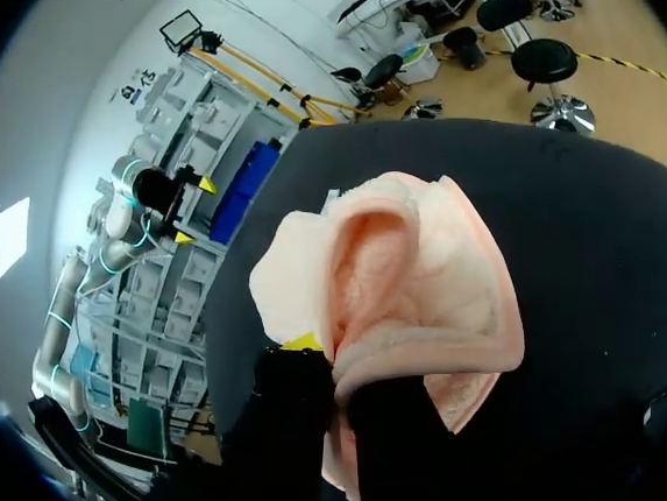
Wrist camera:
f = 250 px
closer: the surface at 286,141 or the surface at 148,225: the surface at 148,225
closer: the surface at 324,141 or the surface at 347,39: the surface at 324,141
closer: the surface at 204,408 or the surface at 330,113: the surface at 330,113
